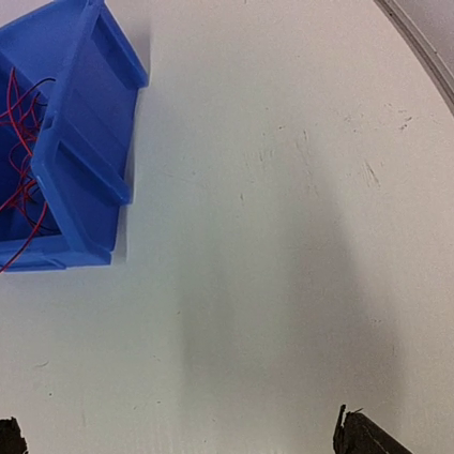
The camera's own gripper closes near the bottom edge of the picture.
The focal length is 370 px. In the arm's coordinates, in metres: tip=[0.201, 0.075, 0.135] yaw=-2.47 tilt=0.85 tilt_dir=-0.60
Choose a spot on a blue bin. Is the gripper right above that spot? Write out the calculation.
Blue bin: pixel (87, 187)
Where the gripper would land: (252, 405)
Error right in the image: about -0.098 m
Error up in the image: about 0.150 m
Image right, in the arm's axes = (cos(yaw), sin(yaw)) = (cos(-2.47), sin(-2.47)) = (-0.783, -0.622)
Image up, in the arm's axes = (-sin(yaw), cos(yaw)) = (0.622, -0.783)
Move = error right * image right + error up * image up = -0.098 * (-0.783, -0.622) + 0.150 * (0.622, -0.783) = (0.170, -0.056) m
Goal = tip + move = (0.201, 0.075) + (0.170, -0.056) = (0.371, 0.019) m
Length of the move = sqrt(0.170^2 + (-0.056)^2) = 0.179 m
Lined up (within 0.02 m)? 0.179 >= 0.02, so no
